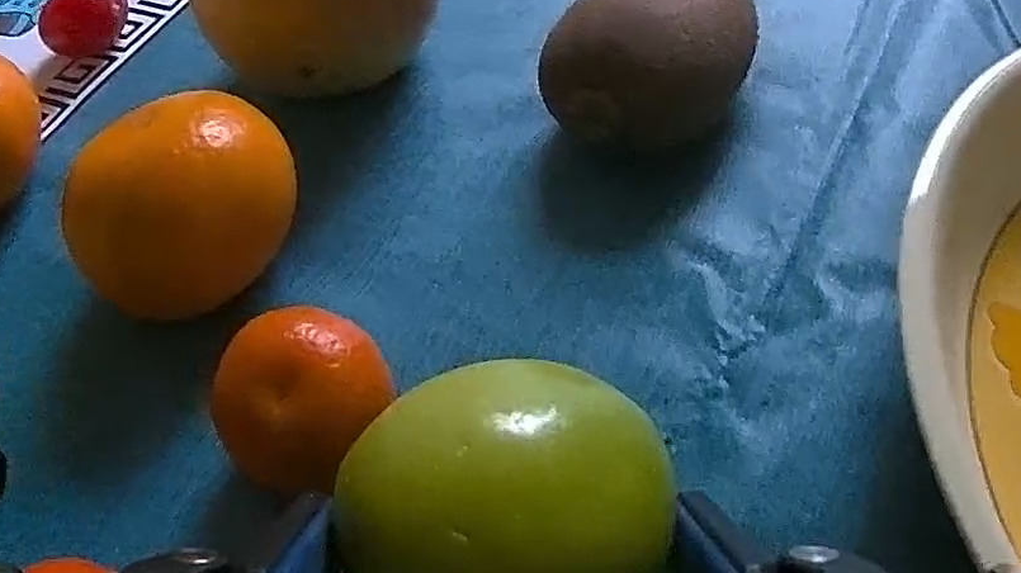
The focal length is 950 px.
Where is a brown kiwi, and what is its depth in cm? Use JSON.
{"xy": [648, 60], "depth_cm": 21.3}
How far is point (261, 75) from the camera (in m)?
0.249
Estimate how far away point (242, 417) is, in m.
0.175
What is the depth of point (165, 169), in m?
0.198
